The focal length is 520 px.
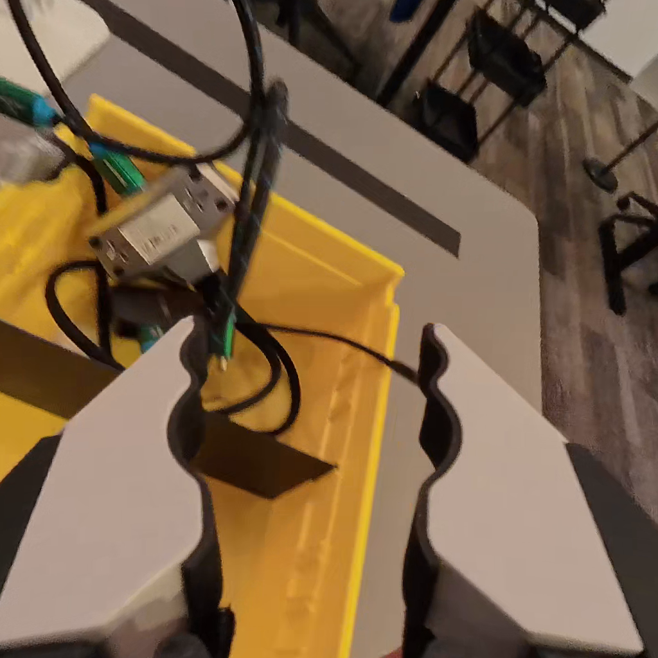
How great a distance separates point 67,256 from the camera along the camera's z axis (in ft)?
1.067

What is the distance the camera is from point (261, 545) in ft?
0.979

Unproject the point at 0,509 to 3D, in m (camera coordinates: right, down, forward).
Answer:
(-0.049, 0.027, 0.073)

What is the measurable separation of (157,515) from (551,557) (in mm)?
56

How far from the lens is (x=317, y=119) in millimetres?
600

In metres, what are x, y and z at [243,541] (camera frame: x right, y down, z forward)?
(-0.051, 0.128, 0.295)

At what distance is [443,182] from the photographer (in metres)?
0.661

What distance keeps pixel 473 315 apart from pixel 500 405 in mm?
457

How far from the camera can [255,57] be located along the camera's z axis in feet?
0.760

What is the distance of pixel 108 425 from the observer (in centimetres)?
9.1

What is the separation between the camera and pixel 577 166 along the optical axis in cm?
295.3

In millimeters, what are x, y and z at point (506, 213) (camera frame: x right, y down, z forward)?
(229, -144, 700)

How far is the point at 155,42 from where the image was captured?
1.755 ft

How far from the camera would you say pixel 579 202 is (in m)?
2.707
